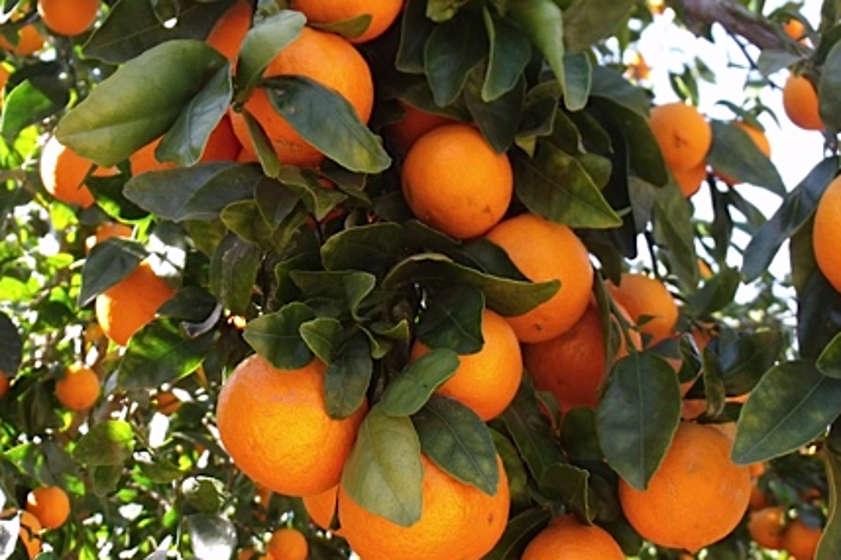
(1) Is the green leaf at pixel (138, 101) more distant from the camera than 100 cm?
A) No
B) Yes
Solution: A
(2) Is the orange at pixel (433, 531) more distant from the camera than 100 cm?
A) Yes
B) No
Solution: B
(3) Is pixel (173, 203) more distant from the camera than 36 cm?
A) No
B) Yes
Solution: B
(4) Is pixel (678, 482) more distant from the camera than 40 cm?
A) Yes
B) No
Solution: A
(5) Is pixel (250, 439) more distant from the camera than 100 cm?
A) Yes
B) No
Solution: B
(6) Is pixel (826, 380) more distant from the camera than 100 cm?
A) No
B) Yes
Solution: A
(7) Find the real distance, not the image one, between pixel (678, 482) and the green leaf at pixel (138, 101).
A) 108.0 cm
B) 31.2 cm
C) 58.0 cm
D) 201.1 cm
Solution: B
